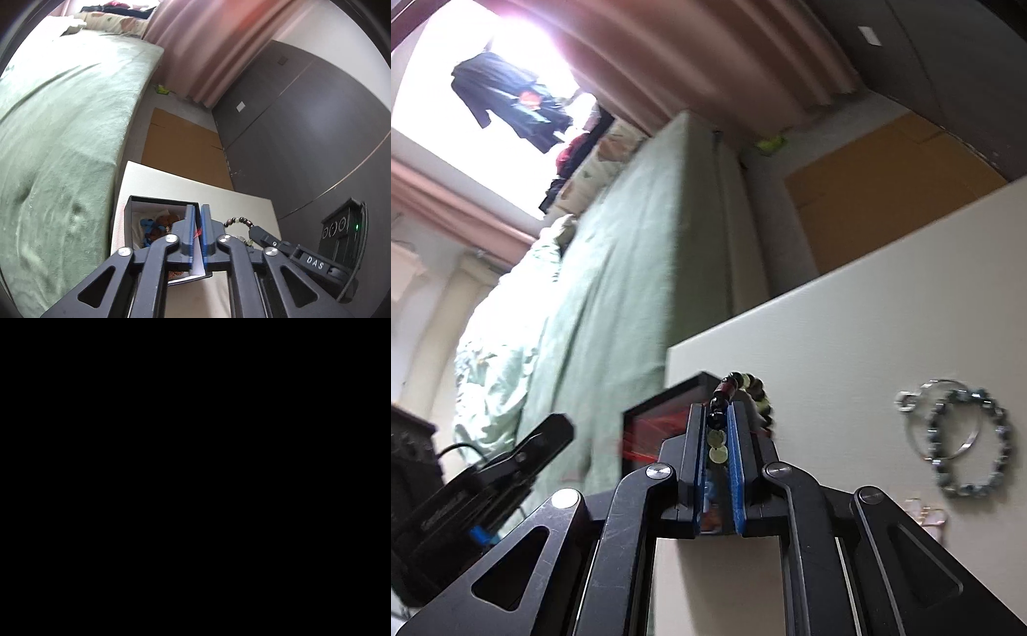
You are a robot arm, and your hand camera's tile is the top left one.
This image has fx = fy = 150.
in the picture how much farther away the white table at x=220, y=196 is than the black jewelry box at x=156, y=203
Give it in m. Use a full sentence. Behind the black jewelry box at x=156, y=203, at a greater camera distance, sits the white table at x=220, y=196, by 0.147 metres.
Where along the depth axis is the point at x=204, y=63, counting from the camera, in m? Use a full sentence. The range from the camera to the point at x=204, y=63 is 1.132 metres.
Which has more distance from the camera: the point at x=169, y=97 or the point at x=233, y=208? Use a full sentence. As for the point at x=233, y=208 and the point at x=169, y=97, the farther away is the point at x=169, y=97.
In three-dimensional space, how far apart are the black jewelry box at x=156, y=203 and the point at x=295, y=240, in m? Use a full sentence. The black jewelry box at x=156, y=203 and the point at x=295, y=240 are 0.742 metres apart.
